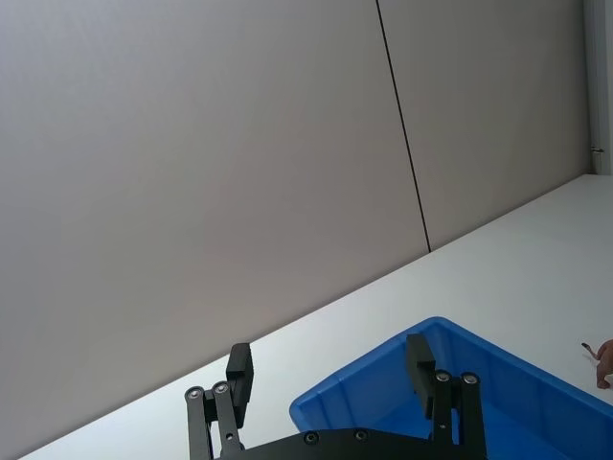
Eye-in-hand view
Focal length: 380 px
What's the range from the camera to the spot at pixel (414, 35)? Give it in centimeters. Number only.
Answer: 59
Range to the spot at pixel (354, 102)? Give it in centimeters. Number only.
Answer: 58
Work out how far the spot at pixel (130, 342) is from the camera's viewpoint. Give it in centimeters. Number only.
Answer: 51
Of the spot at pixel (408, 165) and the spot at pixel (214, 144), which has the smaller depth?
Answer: spot at pixel (214, 144)
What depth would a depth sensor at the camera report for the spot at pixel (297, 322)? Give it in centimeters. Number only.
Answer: 58
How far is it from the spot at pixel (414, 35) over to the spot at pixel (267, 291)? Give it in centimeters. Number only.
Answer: 46
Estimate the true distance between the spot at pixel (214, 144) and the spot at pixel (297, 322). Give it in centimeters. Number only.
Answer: 29
